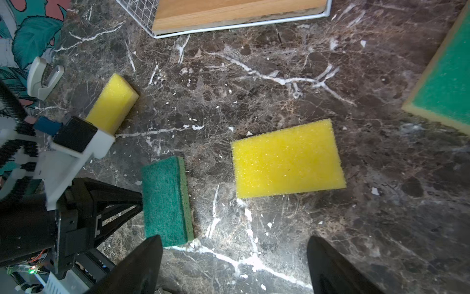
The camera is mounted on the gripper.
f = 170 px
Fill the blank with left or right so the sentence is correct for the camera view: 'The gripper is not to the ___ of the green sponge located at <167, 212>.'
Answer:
left
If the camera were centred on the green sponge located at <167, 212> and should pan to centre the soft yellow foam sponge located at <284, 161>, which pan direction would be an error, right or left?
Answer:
left
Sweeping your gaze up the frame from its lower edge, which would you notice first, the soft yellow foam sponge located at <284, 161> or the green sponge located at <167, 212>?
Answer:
the green sponge
